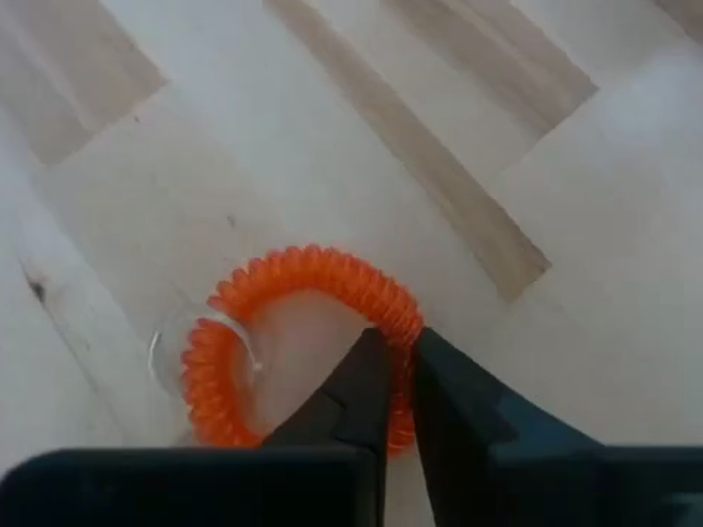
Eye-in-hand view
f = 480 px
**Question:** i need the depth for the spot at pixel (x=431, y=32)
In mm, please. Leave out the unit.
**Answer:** 114

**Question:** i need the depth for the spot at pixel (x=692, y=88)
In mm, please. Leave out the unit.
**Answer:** 112

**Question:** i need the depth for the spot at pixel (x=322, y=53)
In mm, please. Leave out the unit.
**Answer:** 113

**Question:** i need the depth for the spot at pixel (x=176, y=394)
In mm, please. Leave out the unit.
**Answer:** 100

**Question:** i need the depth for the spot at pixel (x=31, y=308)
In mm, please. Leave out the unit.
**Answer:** 103

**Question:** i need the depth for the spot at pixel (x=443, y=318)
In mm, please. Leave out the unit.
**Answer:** 103

